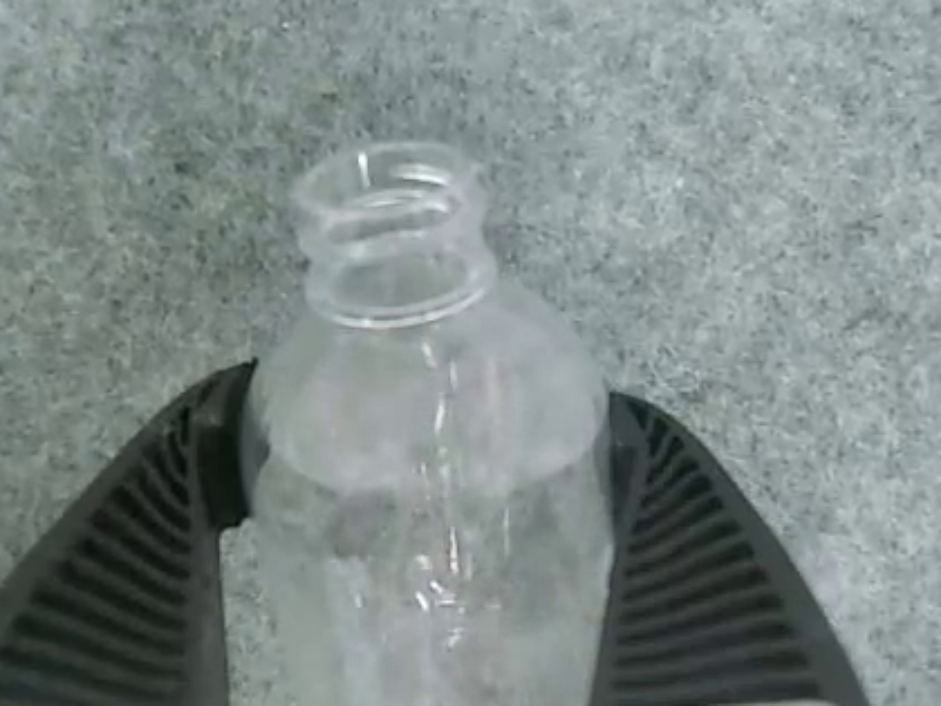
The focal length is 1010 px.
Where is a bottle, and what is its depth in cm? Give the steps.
Location: (426, 444)
Edge pixels: (243, 465), (608, 465)
Span in the image = 608 - 243 = 365 px
True span: about 4.4 cm
Depth = focal length * true span / span in the image = 1010 * 4.4 / 365 = 12.2 cm
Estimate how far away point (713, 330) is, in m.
0.182
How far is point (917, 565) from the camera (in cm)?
18.0
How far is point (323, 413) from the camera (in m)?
0.121
